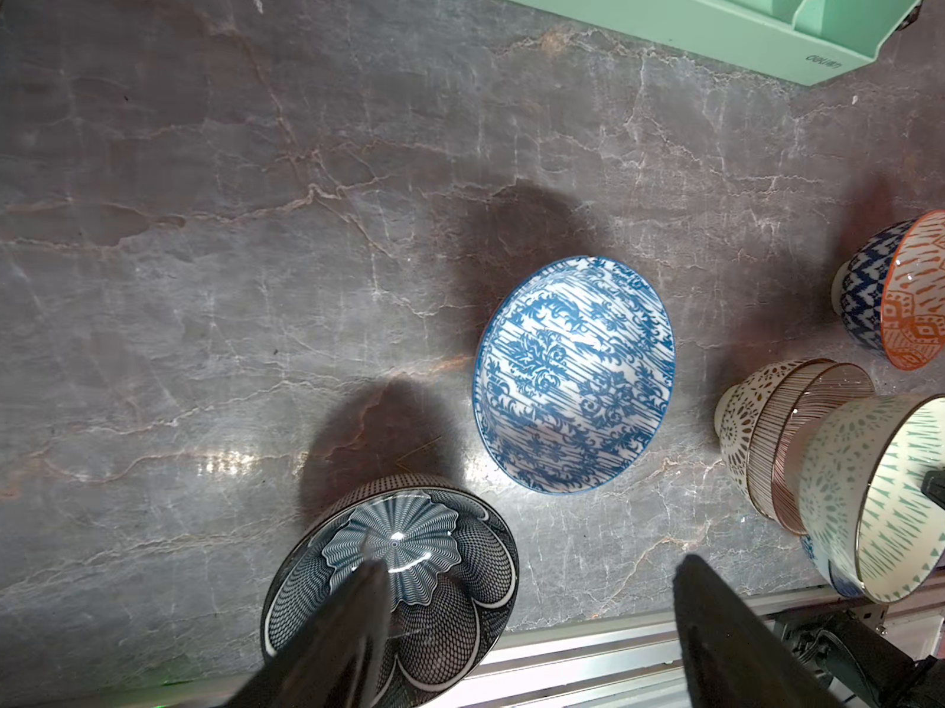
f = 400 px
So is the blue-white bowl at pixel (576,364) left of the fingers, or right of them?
Right, I think.
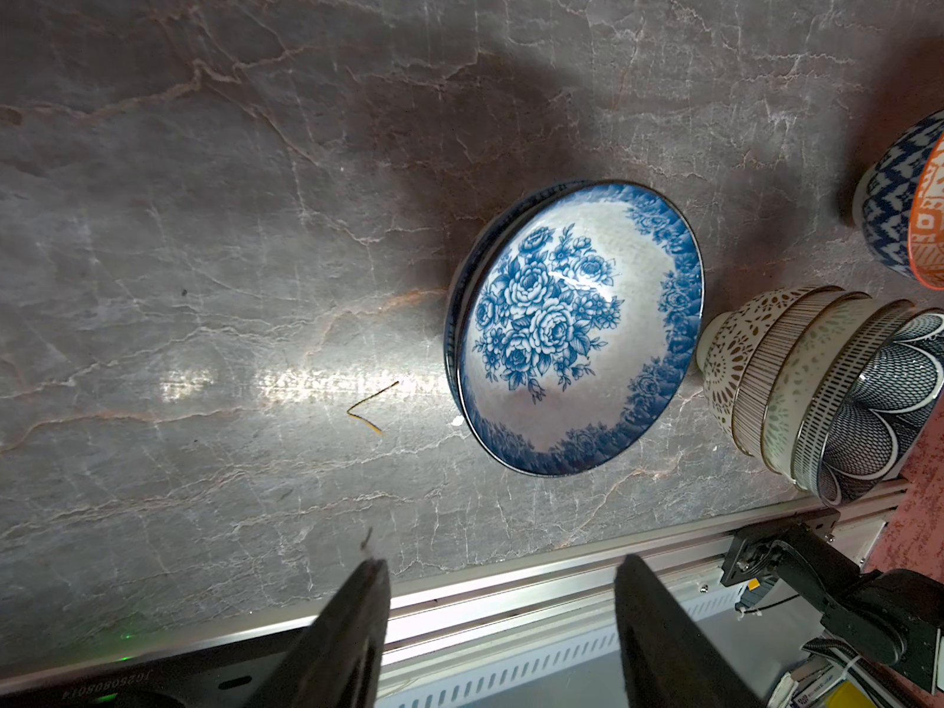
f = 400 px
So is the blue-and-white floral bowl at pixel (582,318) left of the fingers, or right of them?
Right, I think.
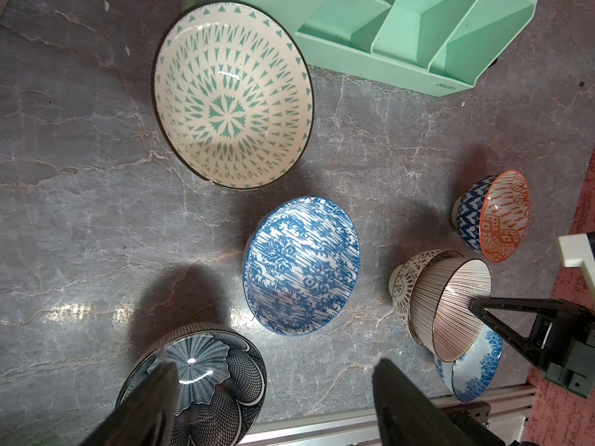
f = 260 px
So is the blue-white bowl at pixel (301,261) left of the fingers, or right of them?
Right, I think.
